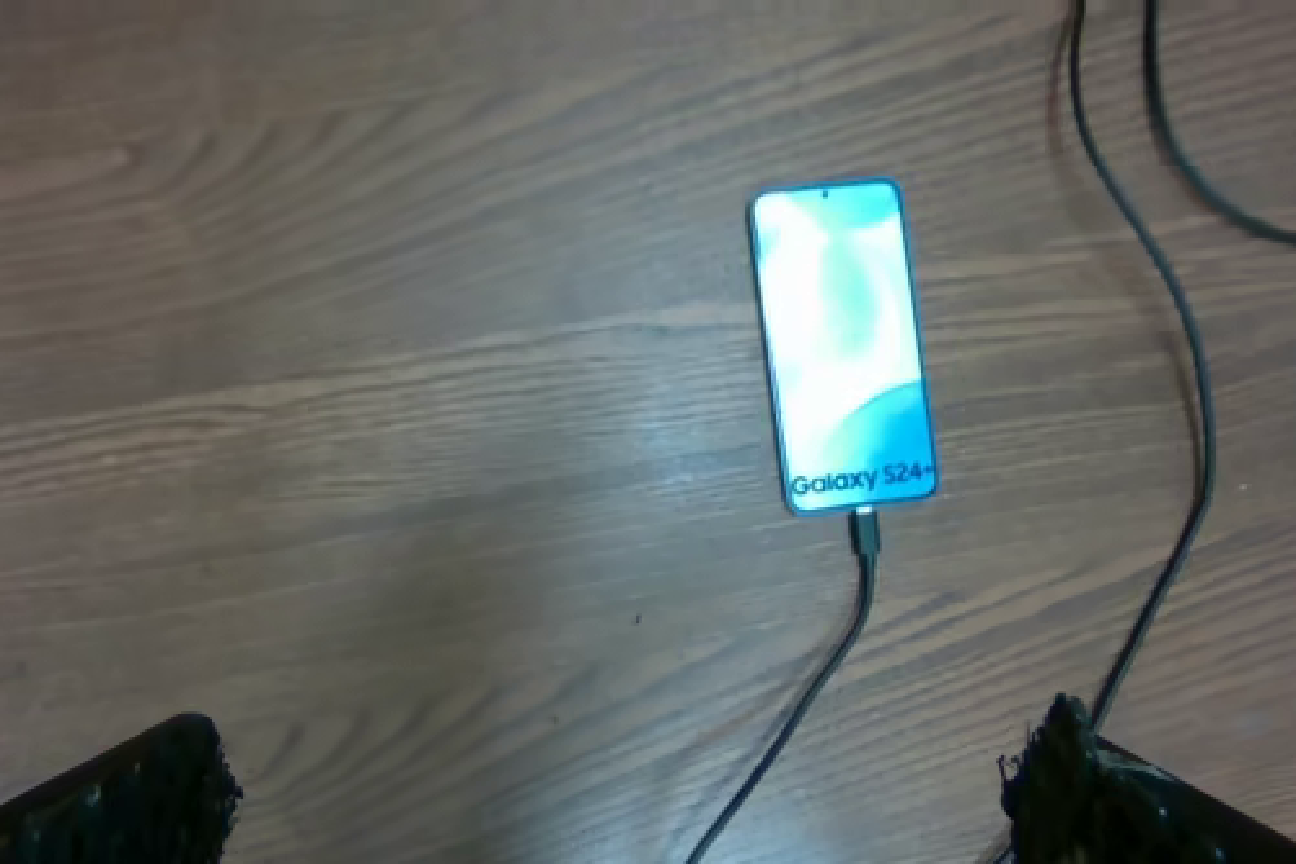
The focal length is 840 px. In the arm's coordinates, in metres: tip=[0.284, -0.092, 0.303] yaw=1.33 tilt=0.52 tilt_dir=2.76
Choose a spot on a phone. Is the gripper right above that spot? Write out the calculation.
Phone: at (847, 347)
Spot straight below the gripper: (580, 574)
Gap right in the image ≈ 0.127 m
Gap up in the image ≈ 0.112 m
Image right, in the arm's axes = (cos(yaw), sin(yaw)) = (cos(1.33), sin(1.33)) = (0.238, 0.971)
Image up, in the arm's axes = (-sin(yaw), cos(yaw)) = (-0.971, 0.238)
Move = gap right × image right + gap up × image up = 0.127 × (0.238, 0.971) + 0.112 × (-0.971, 0.238) = (-0.079, 0.150) m
Goal = tip + move = (0.284, -0.092) + (-0.079, 0.150) = (0.205, 0.058) m
Length of the move = √((-0.079)² + 0.150²) = 0.170 m
Lined up (within 0.02 m)? 0.170 ≥ 0.02, so no
